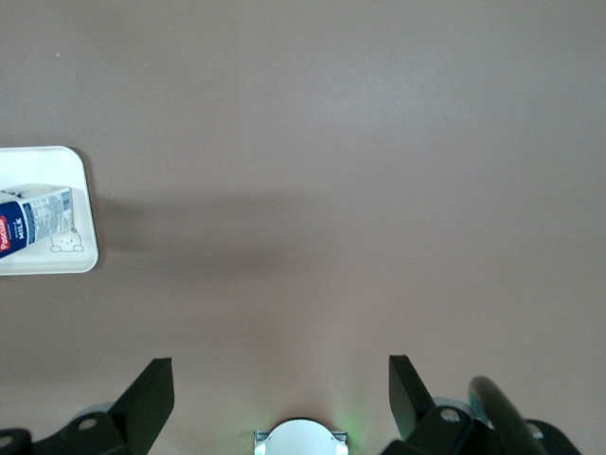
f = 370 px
What's the range from the camera to point (157, 280), in inches? No need to be exact. Answer: 26 inches.
Tell me the distance from the viewpoint to point (7, 182). I need it in inches. No need to be exact. Answer: 25 inches.
What is the distance between the camera and point (357, 25), in inches? No need to be exact. Answer: 22 inches.
Point (57, 317) and point (322, 25): which of them is farther from the lens? Answer: Point (57, 317).
What's the depth of point (466, 167) in this frame, in inches? No need to be exact. Answer: 24 inches.
Estimate how far from the lens point (375, 260) is. I need it in inches. No need to be exact. Answer: 26 inches.
